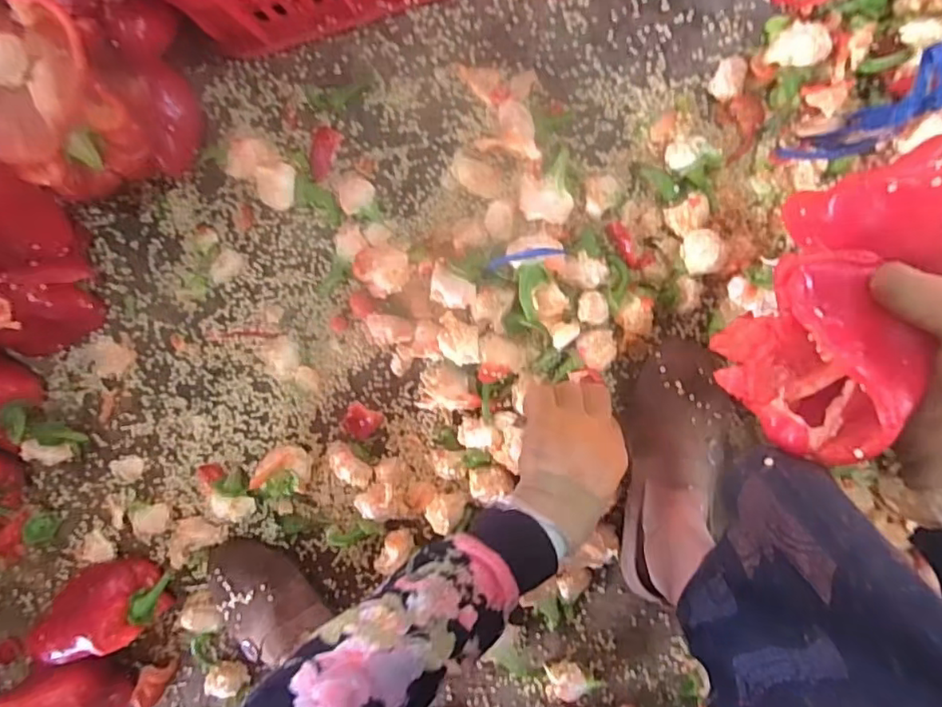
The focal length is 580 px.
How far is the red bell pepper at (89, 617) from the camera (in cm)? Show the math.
Opposite edges: (148, 559), (46, 665)
Real size ≈ 14.6 cm
Size in pixels = √((148 − 46)² + (665 − 559)²) = 147 px
Depth = focal length × real size / size in pixels = 580 × 14.6 / 147 = 57.6 cm
